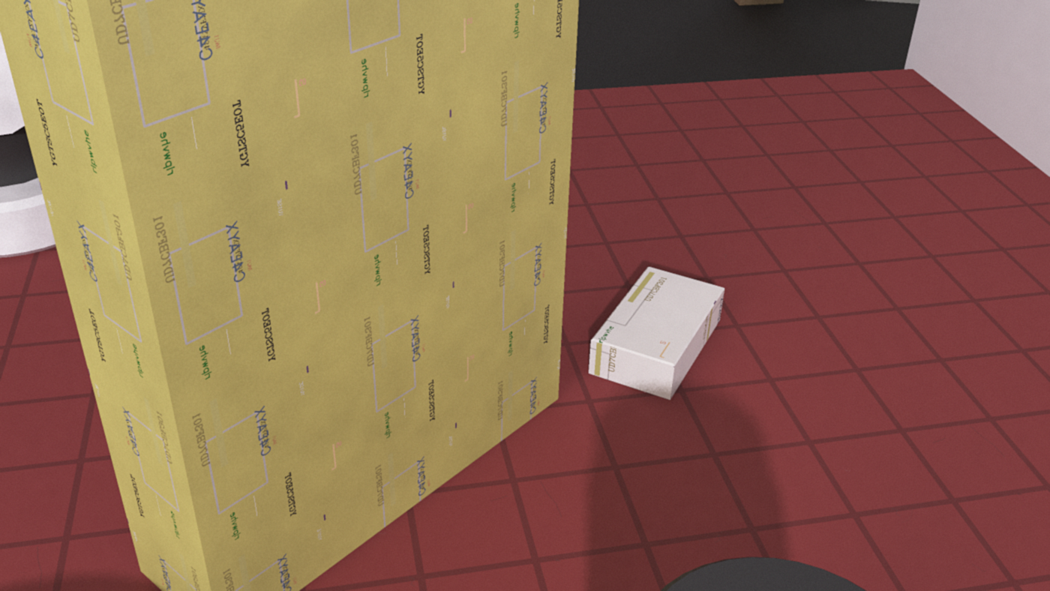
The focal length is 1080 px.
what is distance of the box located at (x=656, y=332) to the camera 21.3 in.
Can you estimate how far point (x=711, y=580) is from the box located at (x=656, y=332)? 11.0 in.
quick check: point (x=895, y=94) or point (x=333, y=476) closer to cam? Point (x=333, y=476).
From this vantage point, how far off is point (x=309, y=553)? 16.7 in.
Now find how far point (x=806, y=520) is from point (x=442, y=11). 10.4 in.
